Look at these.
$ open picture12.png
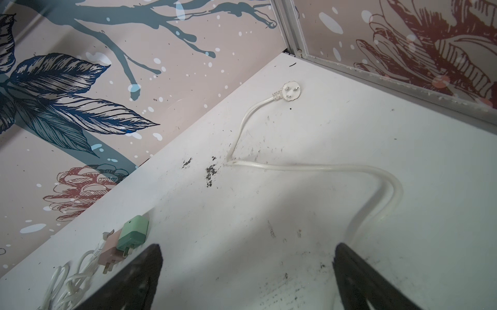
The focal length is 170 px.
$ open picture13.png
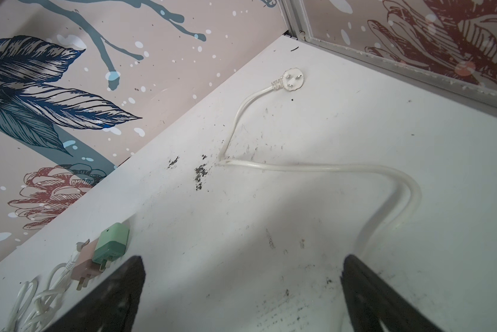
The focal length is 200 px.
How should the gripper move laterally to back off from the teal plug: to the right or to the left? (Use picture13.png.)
right

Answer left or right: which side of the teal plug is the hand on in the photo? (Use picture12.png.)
right

